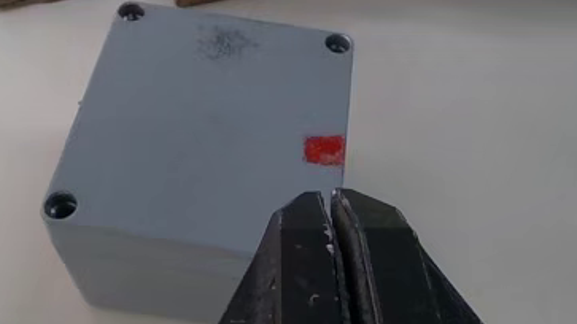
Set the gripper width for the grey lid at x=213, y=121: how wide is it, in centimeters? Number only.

6.9

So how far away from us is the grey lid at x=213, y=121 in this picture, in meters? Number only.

0.165

